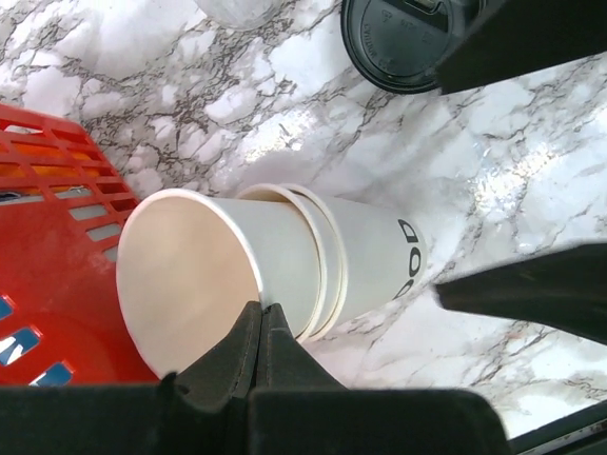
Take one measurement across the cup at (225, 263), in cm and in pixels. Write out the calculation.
True size ≈ 9.5 cm
Edges: (119, 296), (313, 237)
Size in pixels = sqrt((313 - 119)^2 + (296 - 237)^2) = 203 px
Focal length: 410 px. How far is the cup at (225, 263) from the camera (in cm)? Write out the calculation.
Depth = focal length * true size / size in pixels = 410 * 9.5 / 203 = 19.2 cm
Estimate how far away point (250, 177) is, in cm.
32.0
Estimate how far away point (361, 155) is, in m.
0.31
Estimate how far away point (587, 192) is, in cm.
29.6
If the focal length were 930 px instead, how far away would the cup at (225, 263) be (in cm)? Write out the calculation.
Depth = focal length * true size / size in pixels = 930 * 9.5 / 203 = 43.5 cm
